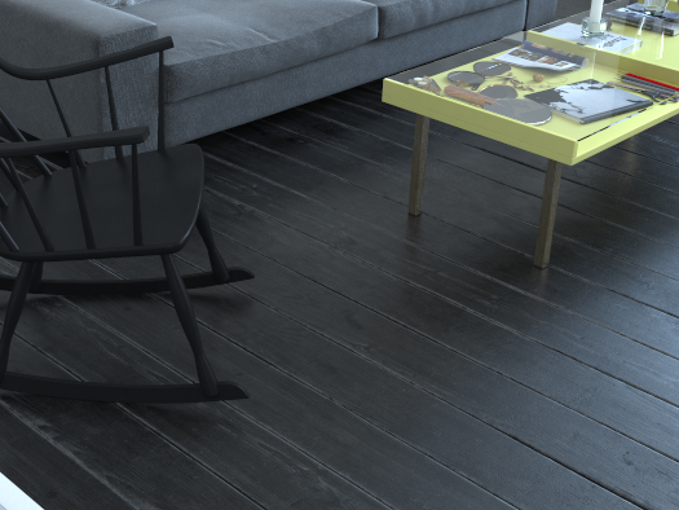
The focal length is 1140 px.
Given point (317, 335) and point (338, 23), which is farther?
point (338, 23)

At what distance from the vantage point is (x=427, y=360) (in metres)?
2.61

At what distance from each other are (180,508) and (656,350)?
121 centimetres

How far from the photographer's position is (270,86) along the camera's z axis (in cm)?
365

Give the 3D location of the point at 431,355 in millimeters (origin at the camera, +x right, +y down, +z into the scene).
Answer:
(207, 227, 2628)

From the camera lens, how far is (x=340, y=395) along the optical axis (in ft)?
8.10

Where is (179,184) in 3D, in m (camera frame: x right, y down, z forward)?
(-0.35, -0.15, 2.45)

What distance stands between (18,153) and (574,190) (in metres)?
1.90

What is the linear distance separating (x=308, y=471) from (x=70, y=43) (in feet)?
5.06

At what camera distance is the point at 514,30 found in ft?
15.2

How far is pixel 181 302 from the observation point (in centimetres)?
229

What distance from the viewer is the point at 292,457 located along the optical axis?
2272 millimetres

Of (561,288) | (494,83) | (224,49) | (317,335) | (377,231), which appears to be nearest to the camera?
(317,335)

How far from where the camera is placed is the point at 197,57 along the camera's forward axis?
11.0 feet

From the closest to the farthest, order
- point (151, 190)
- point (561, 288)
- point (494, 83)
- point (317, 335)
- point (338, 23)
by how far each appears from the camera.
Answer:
point (151, 190) → point (317, 335) → point (561, 288) → point (338, 23) → point (494, 83)

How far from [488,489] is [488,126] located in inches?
41.0

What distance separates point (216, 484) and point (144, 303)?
0.71m

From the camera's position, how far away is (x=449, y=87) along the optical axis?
11535mm

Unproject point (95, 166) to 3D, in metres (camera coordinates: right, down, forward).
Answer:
(-0.57, -0.21, 2.61)

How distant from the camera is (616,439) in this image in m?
2.39

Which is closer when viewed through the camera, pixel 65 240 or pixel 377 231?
pixel 65 240

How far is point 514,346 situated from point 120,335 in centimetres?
91
